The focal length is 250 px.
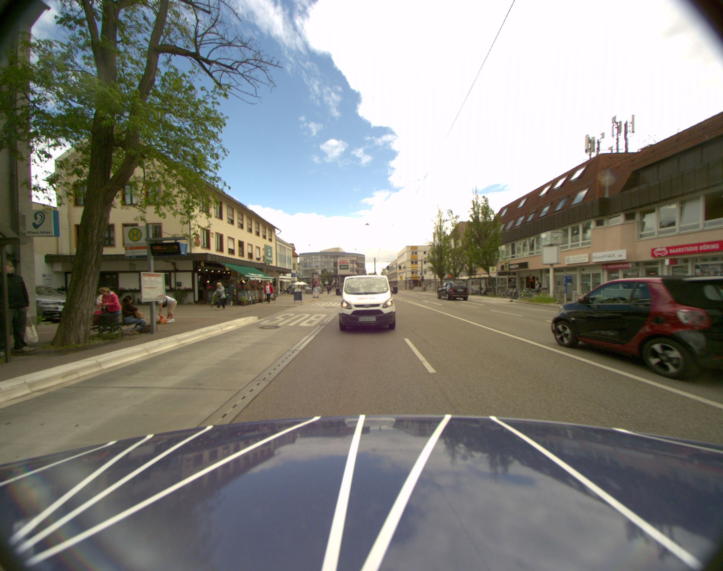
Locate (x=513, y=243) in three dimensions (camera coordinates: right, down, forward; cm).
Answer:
(2031, -602, 3414)

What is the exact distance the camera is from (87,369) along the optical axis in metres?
4.68

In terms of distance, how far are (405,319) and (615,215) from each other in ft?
73.1

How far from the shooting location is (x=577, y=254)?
23867 millimetres

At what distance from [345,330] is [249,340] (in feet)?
9.78

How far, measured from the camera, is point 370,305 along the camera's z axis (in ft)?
26.8

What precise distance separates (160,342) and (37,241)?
540 centimetres

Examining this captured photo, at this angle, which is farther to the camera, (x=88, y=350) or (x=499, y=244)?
(x=499, y=244)

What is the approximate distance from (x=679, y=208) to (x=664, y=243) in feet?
7.79

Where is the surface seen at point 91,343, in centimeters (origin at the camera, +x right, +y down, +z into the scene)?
(-750, 152, 702)

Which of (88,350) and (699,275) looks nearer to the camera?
(88,350)

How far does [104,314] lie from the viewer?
7.82 m

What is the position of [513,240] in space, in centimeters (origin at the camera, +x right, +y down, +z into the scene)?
(2022, -637, 3398)

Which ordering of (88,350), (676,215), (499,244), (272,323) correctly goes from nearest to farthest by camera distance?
(88,350) → (272,323) → (676,215) → (499,244)

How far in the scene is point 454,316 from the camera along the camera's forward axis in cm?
1220

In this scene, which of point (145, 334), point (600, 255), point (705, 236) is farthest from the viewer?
point (600, 255)

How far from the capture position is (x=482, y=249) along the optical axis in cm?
2981

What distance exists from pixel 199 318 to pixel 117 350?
274 inches

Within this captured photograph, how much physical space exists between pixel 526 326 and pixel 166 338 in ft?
39.0

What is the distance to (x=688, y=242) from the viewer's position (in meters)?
16.6

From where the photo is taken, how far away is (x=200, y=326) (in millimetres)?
10612

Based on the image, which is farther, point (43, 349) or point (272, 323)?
point (272, 323)

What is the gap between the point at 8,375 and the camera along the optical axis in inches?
181
